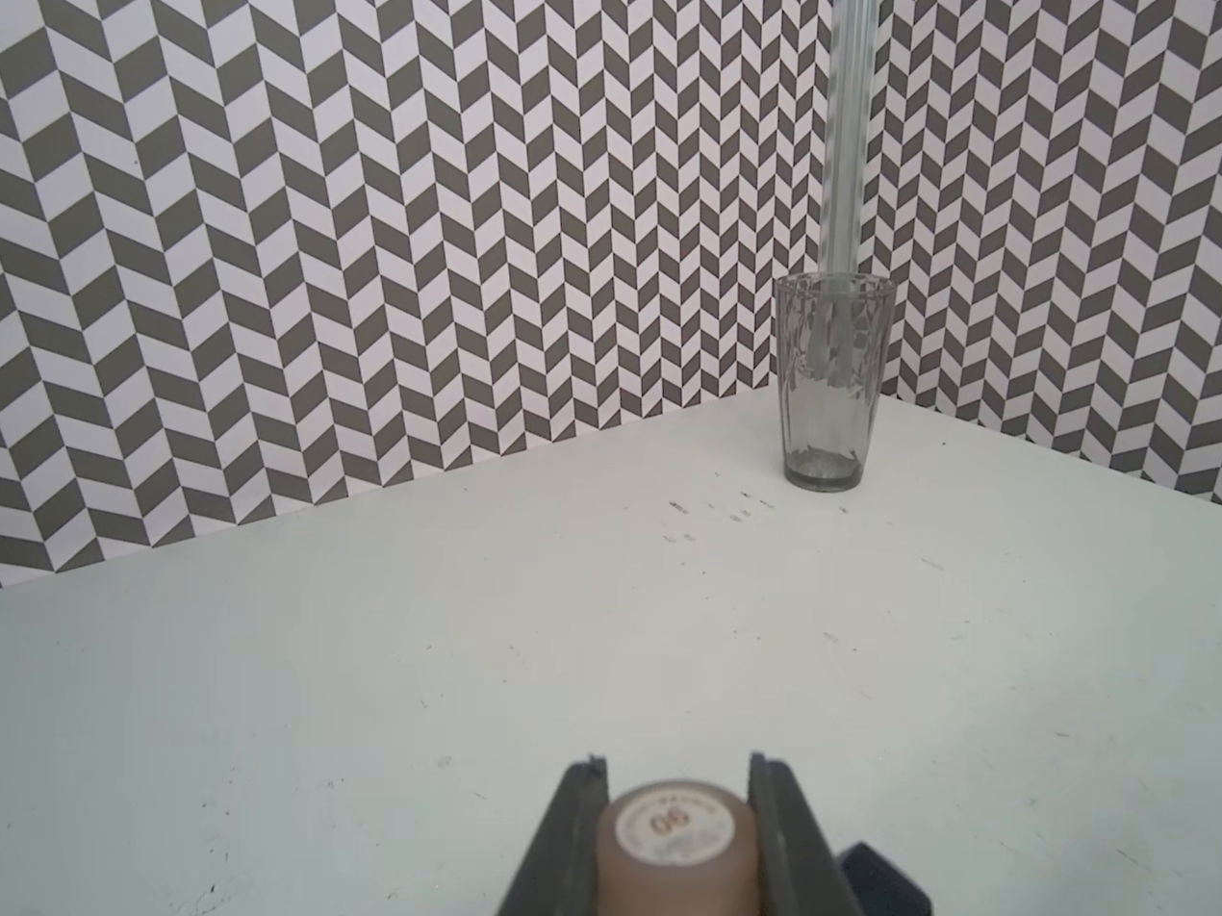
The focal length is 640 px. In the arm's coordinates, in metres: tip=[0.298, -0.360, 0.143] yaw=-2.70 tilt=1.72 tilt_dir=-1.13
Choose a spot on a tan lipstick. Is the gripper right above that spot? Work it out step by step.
Tan lipstick: at (678, 861)
Spot straight below the gripper: below the image
Gap right in the image ≈ 0.002 m
Gap up in the image ≈ -0.022 m (as if seen from straight overhead; perspective puts the point's pixel above the landing spot)
Image right, in the arm's axes = (cos(yaw), sin(yaw)) = (cos(-2.70), sin(-2.70)) = (-0.904, -0.427)
Image up, in the arm's axes = (-sin(yaw), cos(yaw)) = (0.427, -0.904)
Move = gap right × image right + gap up × image up = 0.002 × (-0.904, -0.427) + (-0.022) × (0.427, -0.904) = (-0.011, 0.019) m
New position = tip + move = (0.298, -0.360) + (-0.011, 0.019) = (0.287, -0.341) m
Distance to move = √((-0.011)² + 0.019²) = 0.022 m
Lined up (within 0.02 m)? 0.022 ≥ 0.02, so no
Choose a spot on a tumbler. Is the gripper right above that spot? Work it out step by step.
Tumbler: at (831, 381)
Spot straight below the gripper: below the image
Gap right in the image ≈ 0.120 m
Gap up in the image ≈ 0.347 m
Image right, in the arm's axes = (cos(yaw), sin(yaw)) = (cos(-2.70), sin(-2.70)) = (-0.904, -0.427)
Image up, in the arm's axes = (-sin(yaw), cos(yaw)) = (0.427, -0.904)
Move = gap right × image right + gap up × image up = 0.120 × (-0.904, -0.427) + 0.347 × (0.427, -0.904) = (0.040, -0.365) m
New position = tip + move = (0.298, -0.360) + (0.040, -0.365) = (0.338, -0.725) m
Distance to move = √(0.040² + (-0.365)²) = 0.367 m
Lined up (within 0.02 m)? 0.367 ≥ 0.02, so no
